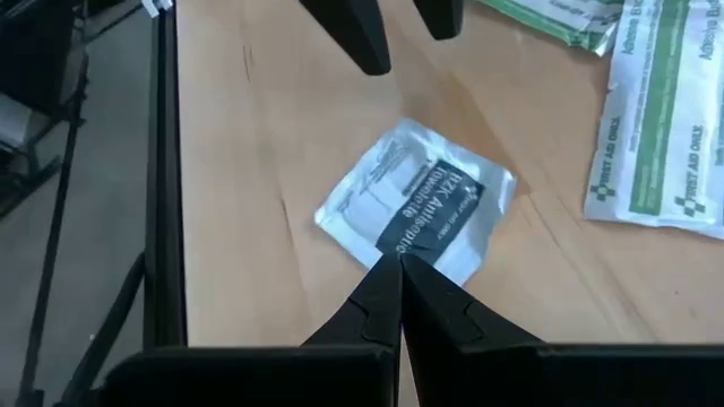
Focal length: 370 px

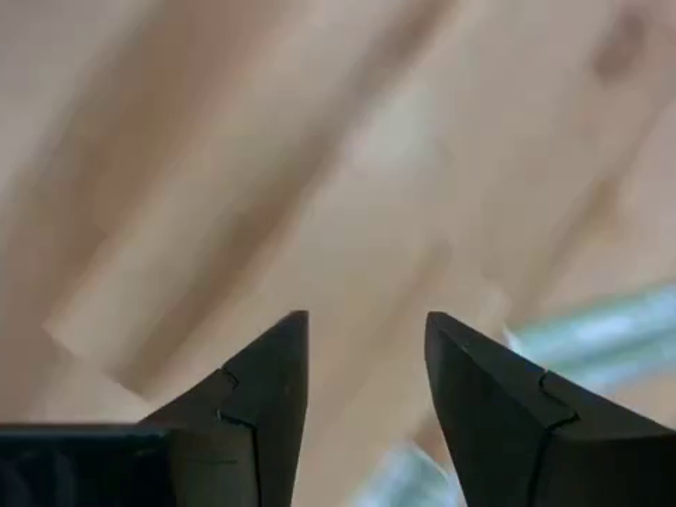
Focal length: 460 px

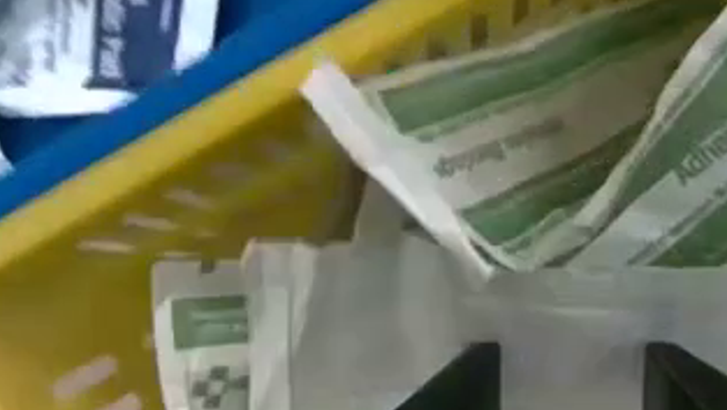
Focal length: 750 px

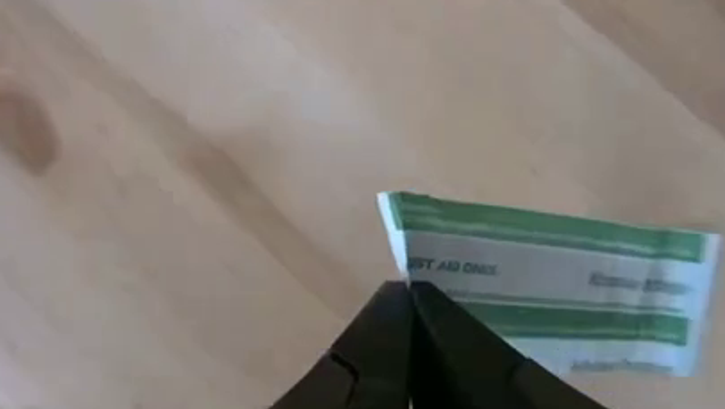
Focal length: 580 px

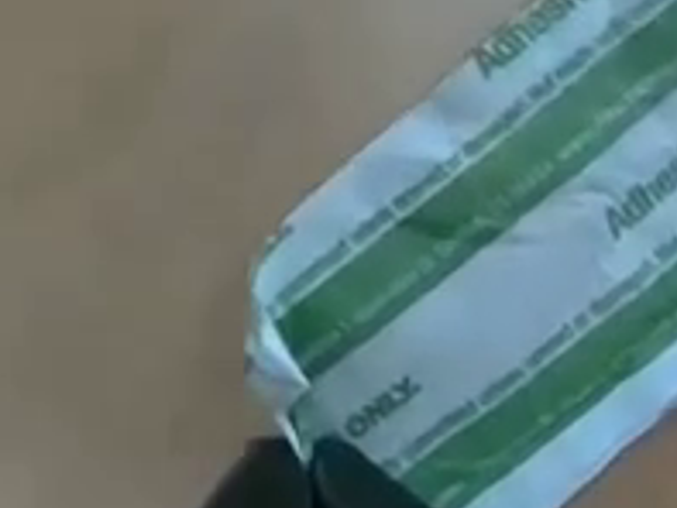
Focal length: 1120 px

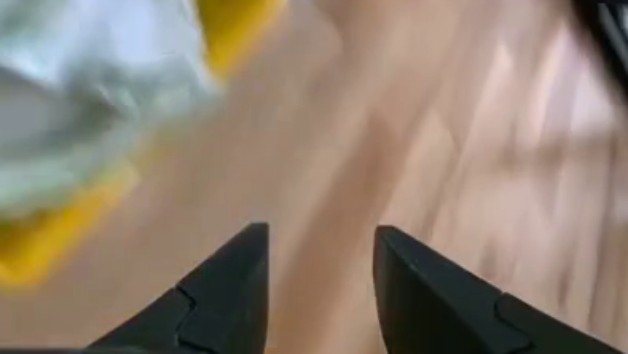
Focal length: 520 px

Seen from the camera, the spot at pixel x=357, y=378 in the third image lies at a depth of 10.0 cm.
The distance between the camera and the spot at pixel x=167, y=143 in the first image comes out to 19.1 cm.
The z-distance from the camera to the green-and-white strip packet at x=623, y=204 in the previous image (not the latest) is 9.3 cm.
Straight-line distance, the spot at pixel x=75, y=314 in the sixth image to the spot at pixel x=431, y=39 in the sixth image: 31.5 cm.
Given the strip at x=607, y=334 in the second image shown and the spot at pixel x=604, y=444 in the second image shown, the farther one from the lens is the strip at x=607, y=334 in the second image shown.
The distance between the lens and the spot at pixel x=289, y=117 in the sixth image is 28.0 cm.
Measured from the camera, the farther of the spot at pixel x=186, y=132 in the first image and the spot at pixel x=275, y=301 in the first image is the spot at pixel x=186, y=132 in the first image.
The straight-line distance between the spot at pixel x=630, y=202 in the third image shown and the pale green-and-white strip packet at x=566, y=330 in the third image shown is 2.0 cm.
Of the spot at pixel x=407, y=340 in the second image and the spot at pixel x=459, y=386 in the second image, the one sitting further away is the spot at pixel x=407, y=340 in the second image.
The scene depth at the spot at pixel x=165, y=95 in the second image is 16.1 cm.
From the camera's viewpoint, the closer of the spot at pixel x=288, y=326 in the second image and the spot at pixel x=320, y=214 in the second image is the spot at pixel x=288, y=326 in the second image.
